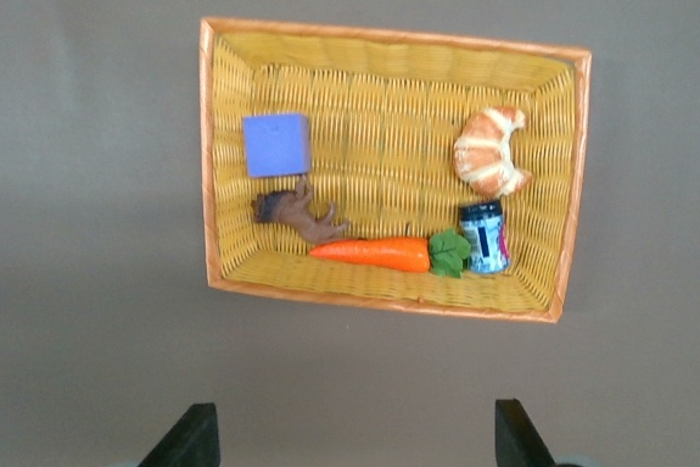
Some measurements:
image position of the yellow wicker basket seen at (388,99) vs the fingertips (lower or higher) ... higher
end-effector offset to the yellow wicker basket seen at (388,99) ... right by 0.5in, then up by 6.7in, then forward by 15.5in
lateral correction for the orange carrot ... right by 1.2in
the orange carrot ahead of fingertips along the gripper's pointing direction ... 14.9in
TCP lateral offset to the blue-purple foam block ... left by 4.2in
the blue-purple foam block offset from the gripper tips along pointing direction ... 13.5in
